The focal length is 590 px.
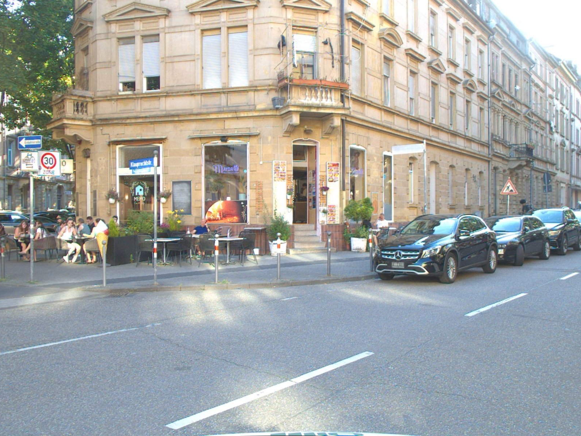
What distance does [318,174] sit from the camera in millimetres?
20906

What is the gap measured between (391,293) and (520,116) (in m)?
39.0

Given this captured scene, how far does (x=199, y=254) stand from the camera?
19.6 meters

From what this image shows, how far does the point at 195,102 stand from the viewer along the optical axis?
21013 mm

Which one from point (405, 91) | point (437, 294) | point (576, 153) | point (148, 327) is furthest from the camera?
point (576, 153)

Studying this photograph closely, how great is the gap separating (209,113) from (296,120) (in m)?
3.29

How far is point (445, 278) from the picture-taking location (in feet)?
43.4

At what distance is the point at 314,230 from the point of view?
69.5ft

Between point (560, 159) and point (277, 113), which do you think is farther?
point (560, 159)

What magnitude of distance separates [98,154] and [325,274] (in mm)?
11680

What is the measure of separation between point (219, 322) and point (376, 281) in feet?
19.9

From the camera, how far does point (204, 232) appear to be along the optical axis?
19.8 m

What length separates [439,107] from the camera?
1186 inches

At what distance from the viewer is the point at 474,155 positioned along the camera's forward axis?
115ft

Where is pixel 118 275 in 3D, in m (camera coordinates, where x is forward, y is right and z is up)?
(15.08, -4.43, -1.41)

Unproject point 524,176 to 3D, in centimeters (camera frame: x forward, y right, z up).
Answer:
(4680, 1865, 317)

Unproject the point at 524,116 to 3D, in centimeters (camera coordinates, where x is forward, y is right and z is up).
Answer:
(4645, 1851, 764)

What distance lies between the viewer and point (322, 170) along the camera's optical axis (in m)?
20.9

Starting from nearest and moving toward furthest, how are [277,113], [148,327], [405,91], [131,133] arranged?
[148,327], [277,113], [131,133], [405,91]

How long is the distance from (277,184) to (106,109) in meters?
7.23

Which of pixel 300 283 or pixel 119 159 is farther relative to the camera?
pixel 119 159

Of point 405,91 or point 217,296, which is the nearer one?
point 217,296

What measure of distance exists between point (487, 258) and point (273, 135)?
8.44m
